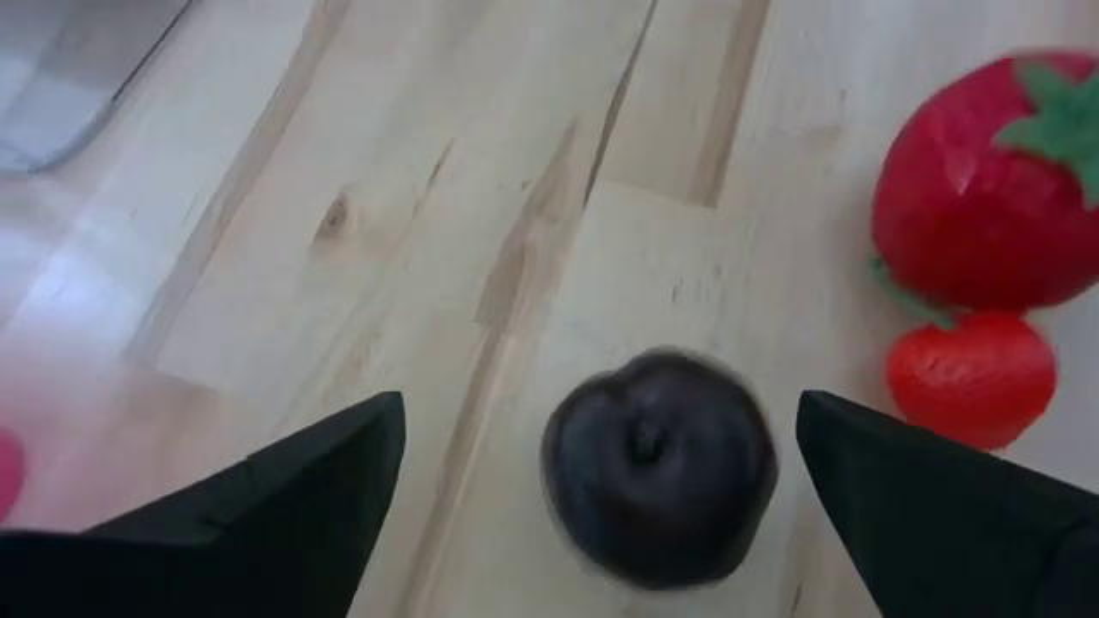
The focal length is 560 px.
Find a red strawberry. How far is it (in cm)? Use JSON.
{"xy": [986, 217], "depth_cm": 13.6}
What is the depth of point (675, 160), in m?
0.200
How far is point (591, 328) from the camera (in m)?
0.181
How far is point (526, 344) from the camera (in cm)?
18.1
